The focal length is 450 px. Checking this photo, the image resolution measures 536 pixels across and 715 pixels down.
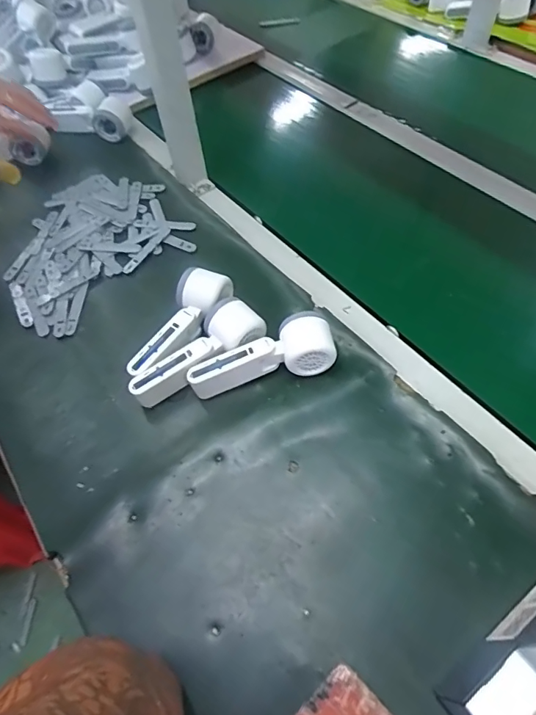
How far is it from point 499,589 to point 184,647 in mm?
279

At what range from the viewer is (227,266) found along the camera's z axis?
24.88 inches

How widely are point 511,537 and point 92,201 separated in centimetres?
71.5

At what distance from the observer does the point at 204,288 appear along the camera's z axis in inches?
21.81

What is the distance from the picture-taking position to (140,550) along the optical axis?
43.5 centimetres

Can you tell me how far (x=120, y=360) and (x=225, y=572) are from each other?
0.278 meters

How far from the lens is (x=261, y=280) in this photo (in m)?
0.608

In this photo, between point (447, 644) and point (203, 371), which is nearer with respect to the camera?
point (447, 644)

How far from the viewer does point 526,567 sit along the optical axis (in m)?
0.401

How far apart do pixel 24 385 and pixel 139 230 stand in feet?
0.932

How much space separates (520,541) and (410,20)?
1209 millimetres

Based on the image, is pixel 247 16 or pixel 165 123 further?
pixel 247 16

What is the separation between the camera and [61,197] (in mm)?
723

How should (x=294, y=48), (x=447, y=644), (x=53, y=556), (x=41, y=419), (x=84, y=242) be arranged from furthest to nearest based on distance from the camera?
1. (x=294, y=48)
2. (x=84, y=242)
3. (x=41, y=419)
4. (x=53, y=556)
5. (x=447, y=644)

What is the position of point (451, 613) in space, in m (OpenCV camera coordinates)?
(0.159, 0.222, 0.394)

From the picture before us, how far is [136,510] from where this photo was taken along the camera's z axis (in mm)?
463

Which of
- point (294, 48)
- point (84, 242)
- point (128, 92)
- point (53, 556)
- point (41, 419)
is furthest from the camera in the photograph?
point (294, 48)

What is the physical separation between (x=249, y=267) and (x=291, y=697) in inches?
18.88

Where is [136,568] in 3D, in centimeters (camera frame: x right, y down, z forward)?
(-12.3, 19.7, 42.5)

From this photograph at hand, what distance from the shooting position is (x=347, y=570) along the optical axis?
1.386 feet

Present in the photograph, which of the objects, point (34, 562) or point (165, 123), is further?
point (34, 562)

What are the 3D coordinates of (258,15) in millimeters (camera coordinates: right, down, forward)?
(-29, -1097, 1454)

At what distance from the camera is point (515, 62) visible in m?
0.910
